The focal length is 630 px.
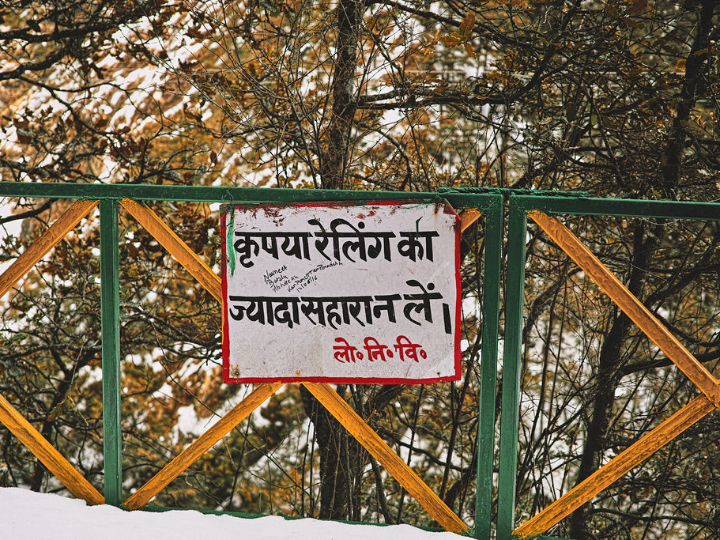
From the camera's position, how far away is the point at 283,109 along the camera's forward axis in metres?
4.69

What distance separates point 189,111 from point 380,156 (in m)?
1.58

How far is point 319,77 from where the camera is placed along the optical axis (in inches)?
182

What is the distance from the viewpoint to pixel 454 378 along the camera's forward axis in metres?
2.26

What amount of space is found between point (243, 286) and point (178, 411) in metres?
5.88

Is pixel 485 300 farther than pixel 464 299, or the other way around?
pixel 464 299

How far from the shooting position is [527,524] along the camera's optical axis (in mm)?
2318

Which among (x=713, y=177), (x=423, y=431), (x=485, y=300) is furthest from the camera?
(x=423, y=431)

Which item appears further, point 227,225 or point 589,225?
point 589,225

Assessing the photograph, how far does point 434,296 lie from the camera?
2.27m

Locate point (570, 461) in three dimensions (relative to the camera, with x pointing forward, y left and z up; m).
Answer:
(4.75, -1.60, -1.45)

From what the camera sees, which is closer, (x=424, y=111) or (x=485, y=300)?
(x=485, y=300)

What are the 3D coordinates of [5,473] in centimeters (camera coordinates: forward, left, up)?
(552, 308, -178)

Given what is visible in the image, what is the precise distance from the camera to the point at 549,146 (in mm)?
4155

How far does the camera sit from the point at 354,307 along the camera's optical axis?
229 centimetres

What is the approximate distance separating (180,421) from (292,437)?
1.84m

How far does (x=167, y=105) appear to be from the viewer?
7.46 m

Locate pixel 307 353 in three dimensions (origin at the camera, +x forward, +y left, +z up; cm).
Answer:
(232, 19, -31)

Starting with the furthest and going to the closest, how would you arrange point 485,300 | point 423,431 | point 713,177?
point 423,431 → point 713,177 → point 485,300

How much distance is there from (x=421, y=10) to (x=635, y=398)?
3.26 meters

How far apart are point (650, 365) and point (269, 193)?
312cm

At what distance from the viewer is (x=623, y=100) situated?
4.34 metres

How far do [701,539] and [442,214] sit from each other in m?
5.47
